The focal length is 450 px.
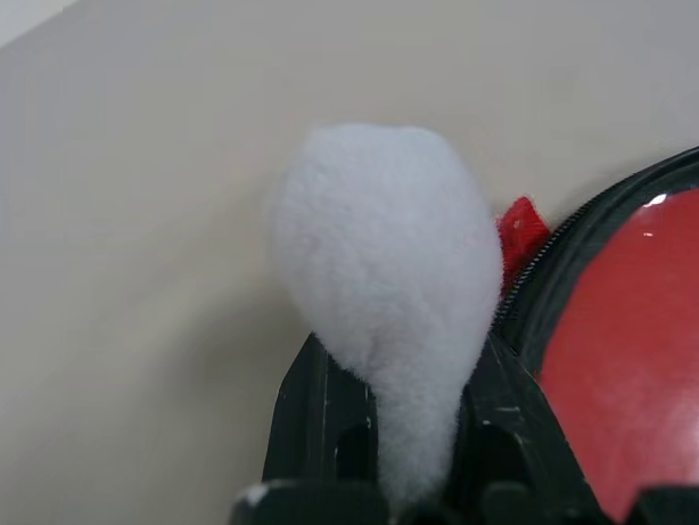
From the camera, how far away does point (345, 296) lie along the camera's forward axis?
62 millimetres

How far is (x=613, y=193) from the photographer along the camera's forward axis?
4.89 inches

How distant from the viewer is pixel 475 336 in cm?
6.5

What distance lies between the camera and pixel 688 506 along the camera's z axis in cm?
5.1

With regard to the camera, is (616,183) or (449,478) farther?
(616,183)

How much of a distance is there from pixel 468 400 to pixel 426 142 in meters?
0.040

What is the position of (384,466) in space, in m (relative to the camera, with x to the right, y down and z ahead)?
(0.005, 0.029, 0.064)

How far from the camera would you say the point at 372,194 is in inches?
2.48

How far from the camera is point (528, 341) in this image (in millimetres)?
98

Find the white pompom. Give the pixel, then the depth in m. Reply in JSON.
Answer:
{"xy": [383, 288], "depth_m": 0.060}

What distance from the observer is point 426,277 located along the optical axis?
0.061 m

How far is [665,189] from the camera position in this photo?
126 millimetres

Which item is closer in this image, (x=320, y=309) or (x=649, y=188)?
(x=320, y=309)

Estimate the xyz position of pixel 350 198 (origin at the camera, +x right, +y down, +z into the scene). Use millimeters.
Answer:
(0, -9, 63)

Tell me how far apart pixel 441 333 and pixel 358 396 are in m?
0.014

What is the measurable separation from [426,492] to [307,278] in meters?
0.035
